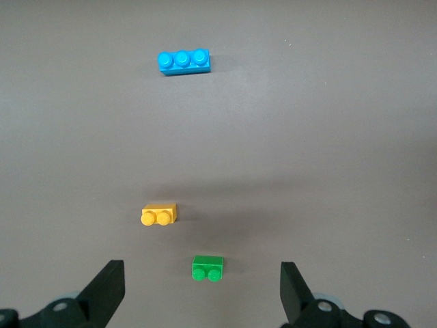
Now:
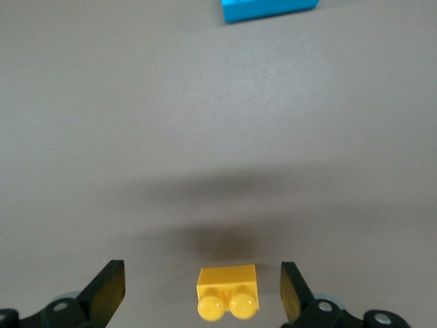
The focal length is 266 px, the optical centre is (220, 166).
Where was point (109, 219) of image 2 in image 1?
[99, 175]
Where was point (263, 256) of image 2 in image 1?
[181, 199]
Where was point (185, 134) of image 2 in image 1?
[142, 131]
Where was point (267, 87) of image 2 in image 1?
[185, 110]
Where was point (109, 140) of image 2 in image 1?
[101, 132]
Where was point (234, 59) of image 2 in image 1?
[168, 95]
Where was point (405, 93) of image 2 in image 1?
[254, 117]
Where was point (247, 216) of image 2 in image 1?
[173, 176]
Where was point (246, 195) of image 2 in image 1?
[173, 165]
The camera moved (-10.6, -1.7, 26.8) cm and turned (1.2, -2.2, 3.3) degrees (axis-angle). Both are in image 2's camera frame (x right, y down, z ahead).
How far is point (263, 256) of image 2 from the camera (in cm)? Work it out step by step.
Same point in image 1: (181, 199)
Lens distortion: small
Corrected for the turn = (181, 199) rotated by (-1.2, 2.2, -3.3) degrees = (193, 206)
Parallax in x = 193 - 263 = -70 px
Pixels from centre = 193 - 220 = -27 px
Depth = (focal length * move right - pixels from centre * move ahead) / parallax = (266 * (-10.6) - (-27) * 26.8) / (-70) = (-2819.6 - (-723.6)) / (-70) = -2096 / (-70) = 29.9 cm
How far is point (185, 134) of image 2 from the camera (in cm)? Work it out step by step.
Same point in image 1: (142, 131)
Lens distortion: small
Corrected for the turn = (142, 131) rotated by (-1.2, 2.2, -3.3) degrees = (151, 141)
Parallax in x = 151 - 185 = -34 px
Pixels from centre = 151 - 220 = -69 px
Depth = (focal length * move right - pixels from centre * move ahead) / parallax = (266 * (-10.6) - (-69) * 26.8) / (-34) = (-2819.6 - (-1849.2)) / (-34) = -970.4 / (-34) = 28.5 cm
